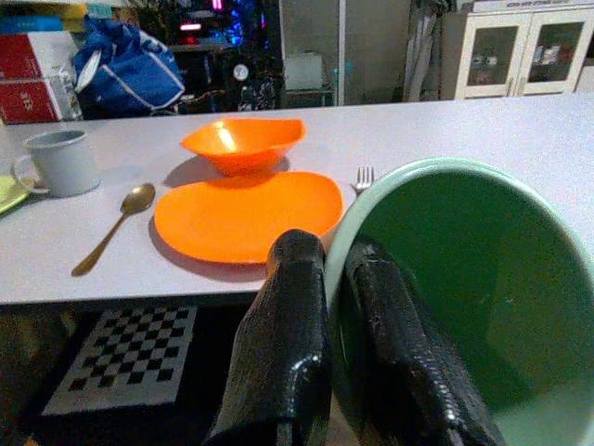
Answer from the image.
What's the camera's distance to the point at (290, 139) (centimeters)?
approx. 56.5cm
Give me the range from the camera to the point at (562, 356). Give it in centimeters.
approx. 10.0cm
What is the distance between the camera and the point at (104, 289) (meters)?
approx. 0.335m
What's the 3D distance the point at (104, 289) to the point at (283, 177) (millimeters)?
approx. 257mm
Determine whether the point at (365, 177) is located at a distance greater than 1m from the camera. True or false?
false
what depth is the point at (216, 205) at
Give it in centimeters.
approx. 45.2cm
